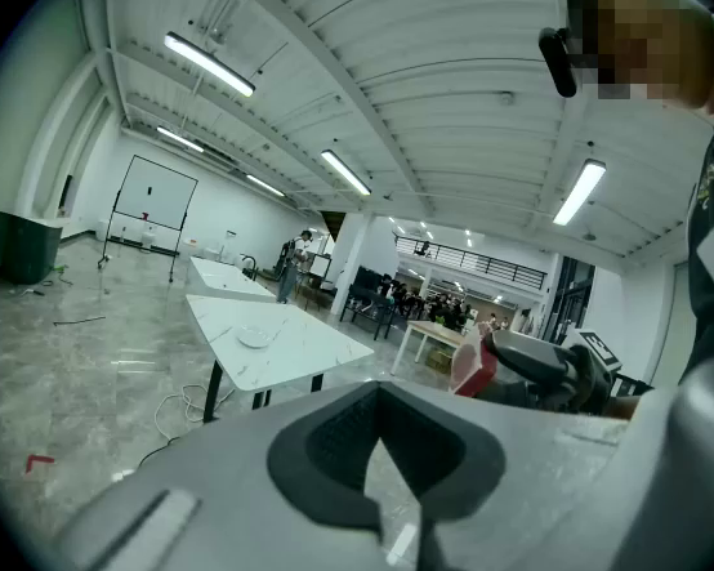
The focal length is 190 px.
Tell me if point <349, 228> is farther away than point <396, 173>. Answer yes or no.
yes
Tell me the distance from the camera to point <298, 205>. Roughly is fine. Write numbers in words.
five hundred thirty-five centimetres
Please estimate how far point <298, 205> lies from point <396, 173>. Roughly is fine. Write numbers in words.
three hundred thirty-seven centimetres
Let me know the depth of point <230, 255>. Roughly is fine. Write numbers in words.
four hundred ninety-eight centimetres
What's the distance to point <527, 257> from the camera position? Roughly is fine. Write numbers in words.
four hundred seventy-six centimetres
